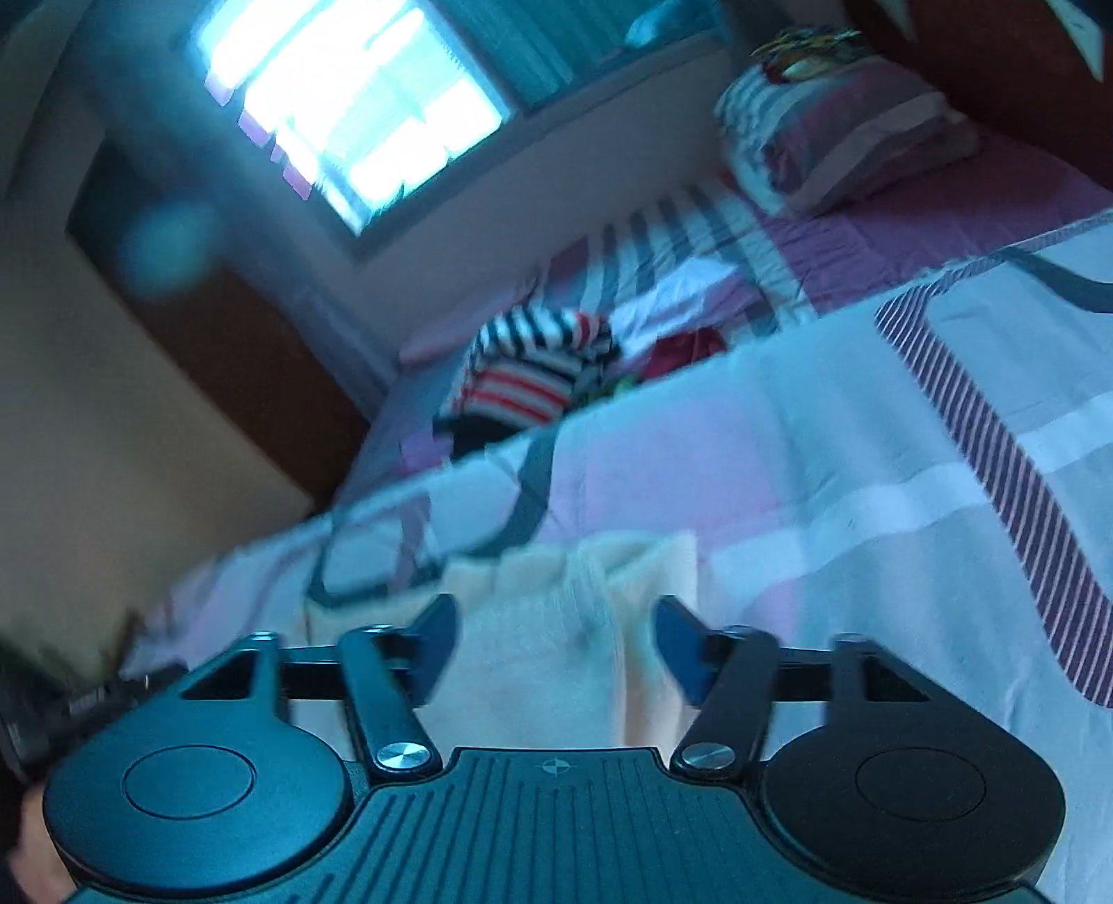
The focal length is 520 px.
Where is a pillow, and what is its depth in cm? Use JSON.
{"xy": [453, 331], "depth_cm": 159.1}
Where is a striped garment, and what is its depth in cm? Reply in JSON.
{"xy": [531, 362], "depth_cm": 78.6}
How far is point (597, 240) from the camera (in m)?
1.511
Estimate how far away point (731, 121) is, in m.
1.073
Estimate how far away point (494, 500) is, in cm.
33.3
